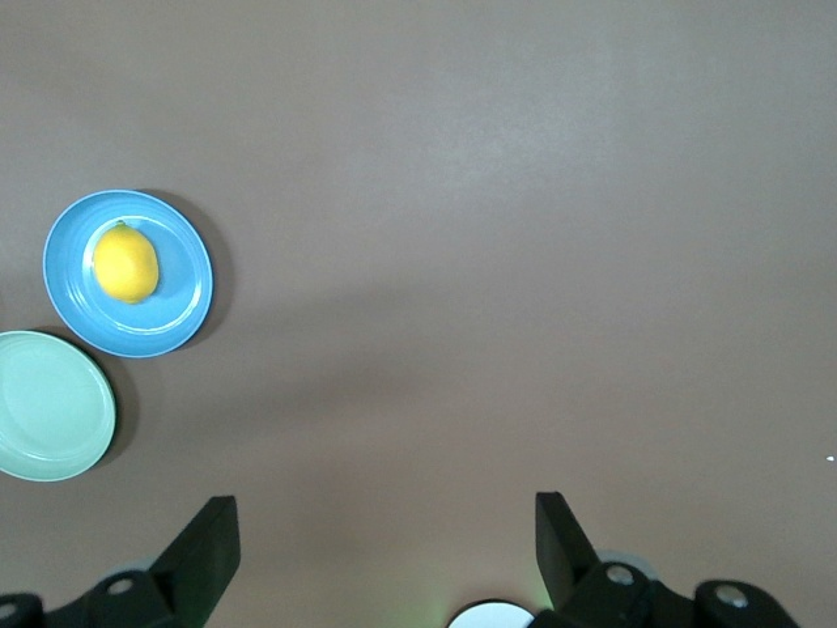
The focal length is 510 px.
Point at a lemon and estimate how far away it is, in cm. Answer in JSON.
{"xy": [126, 268], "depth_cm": 54.8}
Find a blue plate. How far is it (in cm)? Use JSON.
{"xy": [149, 327], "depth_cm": 61.3}
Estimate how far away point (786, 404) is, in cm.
63.4
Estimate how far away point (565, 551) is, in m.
0.117
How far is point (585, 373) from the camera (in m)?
0.629
